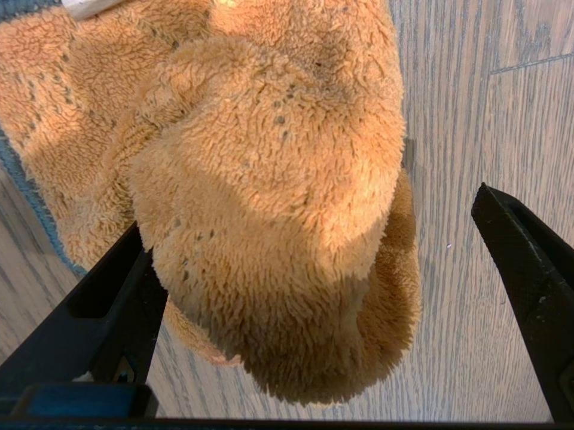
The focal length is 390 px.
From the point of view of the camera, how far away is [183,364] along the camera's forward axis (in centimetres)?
17.5

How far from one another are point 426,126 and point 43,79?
13.2 centimetres

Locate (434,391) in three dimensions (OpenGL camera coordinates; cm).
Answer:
(9.8, -11.7, -24.7)

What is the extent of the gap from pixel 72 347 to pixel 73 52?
0.271 feet

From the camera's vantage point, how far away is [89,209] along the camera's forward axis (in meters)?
0.120

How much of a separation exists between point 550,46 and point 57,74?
0.587 ft

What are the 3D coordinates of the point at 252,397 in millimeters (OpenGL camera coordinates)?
(-18, -94, -197)

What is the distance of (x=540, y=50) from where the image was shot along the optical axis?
0.150m

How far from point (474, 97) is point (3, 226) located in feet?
0.580

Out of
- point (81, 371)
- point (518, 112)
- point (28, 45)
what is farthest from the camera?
point (518, 112)

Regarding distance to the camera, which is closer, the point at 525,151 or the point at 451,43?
the point at 451,43

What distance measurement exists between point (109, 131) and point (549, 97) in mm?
176

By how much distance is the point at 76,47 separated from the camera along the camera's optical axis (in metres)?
0.108

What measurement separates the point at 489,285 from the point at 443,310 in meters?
0.031

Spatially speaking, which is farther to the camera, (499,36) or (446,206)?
(446,206)

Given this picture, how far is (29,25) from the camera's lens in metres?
0.102

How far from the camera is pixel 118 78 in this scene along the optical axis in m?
0.113

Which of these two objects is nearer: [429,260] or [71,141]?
[71,141]

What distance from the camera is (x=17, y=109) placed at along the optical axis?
0.354 ft

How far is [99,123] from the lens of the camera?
117 mm

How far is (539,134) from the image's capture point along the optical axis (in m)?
0.169

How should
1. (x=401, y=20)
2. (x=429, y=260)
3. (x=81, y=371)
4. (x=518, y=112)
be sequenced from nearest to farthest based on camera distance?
(x=81, y=371), (x=401, y=20), (x=518, y=112), (x=429, y=260)

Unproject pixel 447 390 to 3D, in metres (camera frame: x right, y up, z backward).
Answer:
(0.108, -0.119, -0.252)
